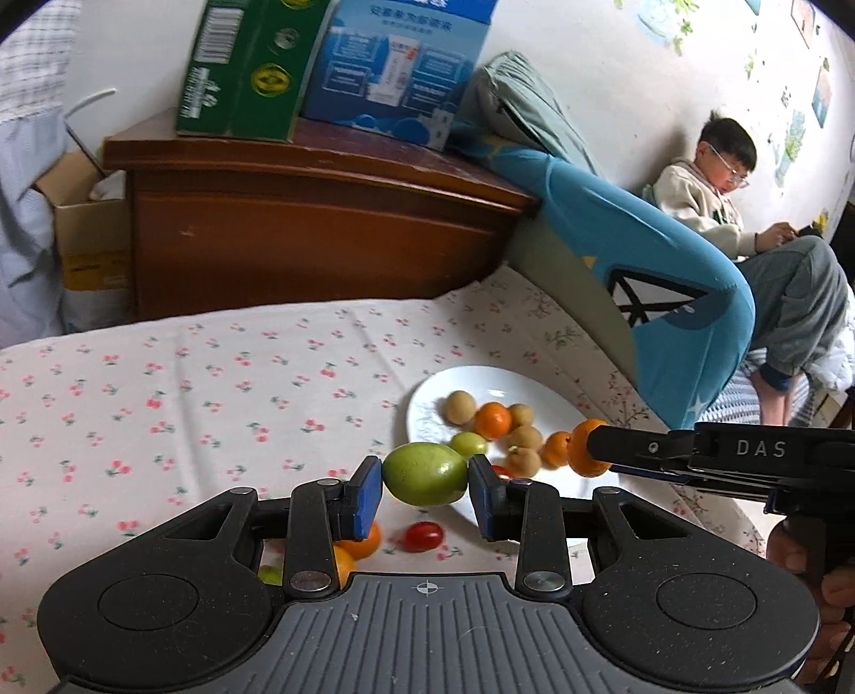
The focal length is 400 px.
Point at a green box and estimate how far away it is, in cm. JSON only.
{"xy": [241, 70], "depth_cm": 23.9}
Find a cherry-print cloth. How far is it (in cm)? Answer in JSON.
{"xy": [214, 385], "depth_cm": 28.5}
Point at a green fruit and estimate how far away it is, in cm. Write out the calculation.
Position in the image: (425, 473)
Edges: (425, 442), (425, 506)
Apparent size = 506 - 442 = 64 px
Real size ≈ 2.4 cm
Depth = focal length * real size / apparent size = 400 * 2.4 / 64 = 15.0 cm
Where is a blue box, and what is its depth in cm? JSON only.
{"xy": [401, 70], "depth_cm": 47.2}
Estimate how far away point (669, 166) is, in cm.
85.2
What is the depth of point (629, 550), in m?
0.07
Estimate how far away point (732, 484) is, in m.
0.13
